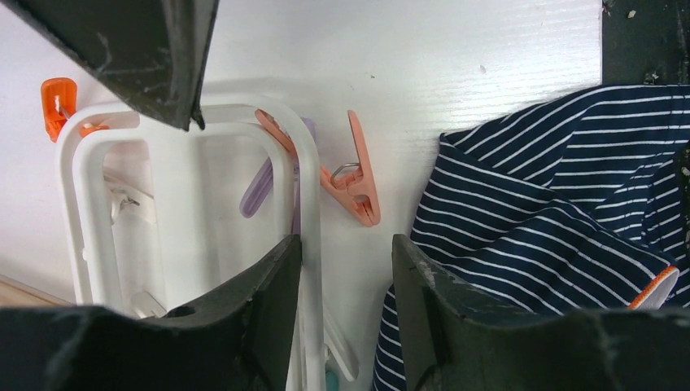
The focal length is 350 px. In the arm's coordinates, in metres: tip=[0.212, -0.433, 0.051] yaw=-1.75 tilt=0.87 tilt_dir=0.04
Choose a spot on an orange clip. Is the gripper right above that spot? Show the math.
Orange clip: at (351, 187)
Spot straight below the gripper: (364, 228)
Offset right in the image ≈ -0.004 m
Offset up in the image ≈ 0.022 m
Image right, in the arm's axes = (cos(yaw), sin(yaw)) = (cos(-1.75), sin(-1.75)) = (-0.178, -0.984)
Image up, in the arm's axes = (-sin(yaw), cos(yaw)) = (0.984, -0.178)
Move = offset right * image right + offset up * image up = -0.004 * (-0.178, -0.984) + 0.022 * (0.984, -0.178) = (0.022, 0.000) m
New position = tip + move = (0.212, -0.433) + (0.022, 0.000) = (0.234, -0.433) m
Distance to move = sqrt(0.022^2 + 0.000^2) = 0.022 m
Lined up (within 0.02 m)? 0.022 >= 0.02, so no
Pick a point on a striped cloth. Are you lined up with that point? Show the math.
Striped cloth: at (549, 220)
Spot straight below the gripper: (364, 228)
Offset right in the image ≈ 0.082 m
Offset up in the image ≈ 0.009 m
Image right, in the arm's axes = (cos(yaw), sin(yaw)) = (cos(-1.75), sin(-1.75)) = (-0.178, -0.984)
Image up, in the arm's axes = (-sin(yaw), cos(yaw)) = (0.984, -0.178)
Move = offset right * image right + offset up * image up = 0.082 * (-0.178, -0.984) + 0.009 * (0.984, -0.178) = (-0.006, -0.082) m
New position = tip + move = (0.212, -0.433) + (-0.006, -0.082) = (0.206, -0.515) m
Distance to move = sqrt((-0.006)^2 + (-0.082)^2) = 0.082 m
Lined up (within 0.02 m)? 0.082 >= 0.02, so no
